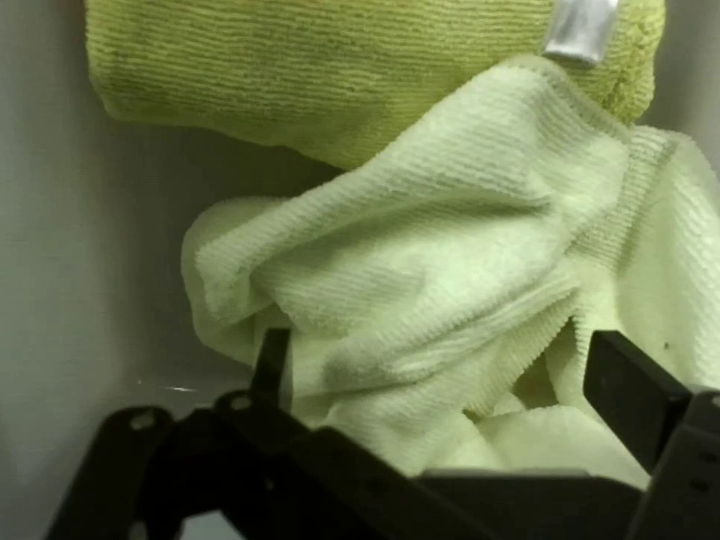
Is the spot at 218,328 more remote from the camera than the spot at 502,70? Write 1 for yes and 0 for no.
1
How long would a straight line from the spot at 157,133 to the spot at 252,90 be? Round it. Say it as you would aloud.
seven centimetres
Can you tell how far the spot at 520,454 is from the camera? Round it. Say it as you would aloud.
twenty centimetres
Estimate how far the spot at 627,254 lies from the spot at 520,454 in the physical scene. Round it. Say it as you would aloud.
eight centimetres
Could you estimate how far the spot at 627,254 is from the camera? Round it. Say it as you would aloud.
twenty centimetres
